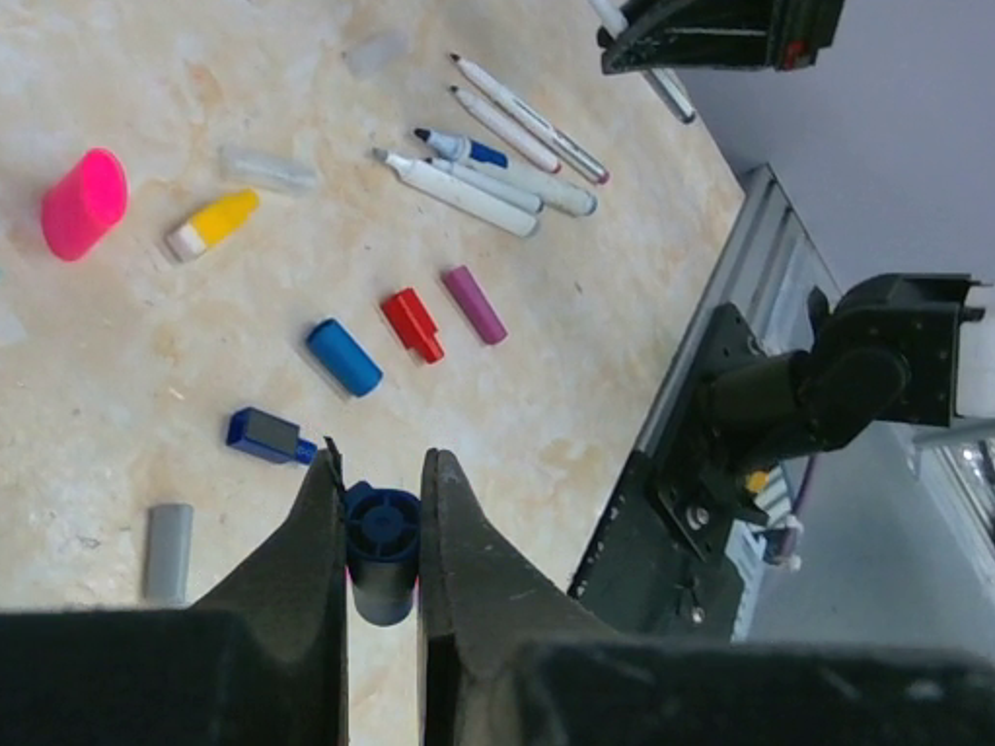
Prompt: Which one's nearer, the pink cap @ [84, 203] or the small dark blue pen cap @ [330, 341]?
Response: the pink cap

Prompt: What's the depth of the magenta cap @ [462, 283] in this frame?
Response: ~16 inches

